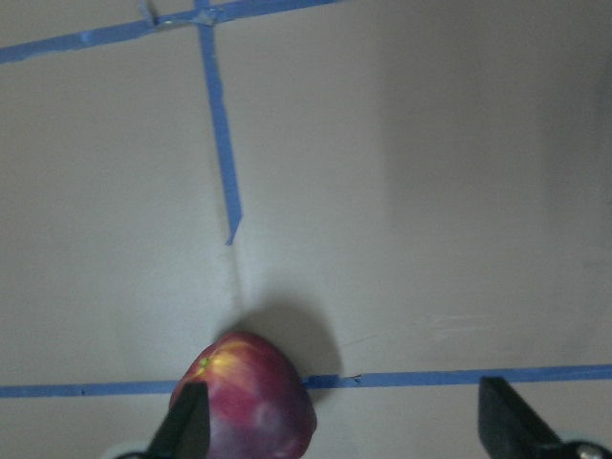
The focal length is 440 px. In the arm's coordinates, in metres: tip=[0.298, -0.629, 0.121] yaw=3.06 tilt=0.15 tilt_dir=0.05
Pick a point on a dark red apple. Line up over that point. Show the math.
Dark red apple: at (262, 411)
Going straight down, the gripper lands at: (355, 295)
Offset right in the picture ≈ -0.054 m
Offset up in the picture ≈ -0.063 m
Picture right, in the arm's axes = (cos(yaw), sin(yaw)) = (cos(3.06), sin(3.06)) = (-0.997, 0.082)
Picture up, in the arm's axes = (-sin(yaw), cos(yaw)) = (-0.082, -0.997)
Move = offset right * picture right + offset up * picture up = -0.054 * (-0.997, 0.082) + (-0.063) * (-0.082, -0.997) = (0.059, 0.058) m
New position = tip + move = (0.298, -0.629) + (0.059, 0.058) = (0.357, -0.571) m
Distance to move = sqrt(0.059^2 + 0.058^2) = 0.083 m
Lined up before moving (within 0.02 m)? 0.083 >= 0.02, so no
